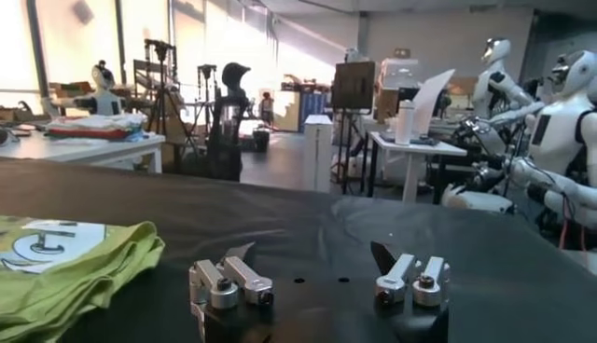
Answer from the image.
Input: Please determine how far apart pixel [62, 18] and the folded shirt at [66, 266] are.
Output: 4.94 metres.
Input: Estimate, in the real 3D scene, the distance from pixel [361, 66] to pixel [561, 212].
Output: 1.42 metres.
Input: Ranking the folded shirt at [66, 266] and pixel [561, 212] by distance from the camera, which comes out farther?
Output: Pixel [561, 212].
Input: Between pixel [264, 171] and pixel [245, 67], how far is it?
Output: 2.04 metres.
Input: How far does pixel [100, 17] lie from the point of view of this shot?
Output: 4.32 metres.
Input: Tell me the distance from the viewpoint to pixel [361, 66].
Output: 2.12 metres.
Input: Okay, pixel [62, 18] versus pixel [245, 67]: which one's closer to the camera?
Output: Pixel [245, 67].
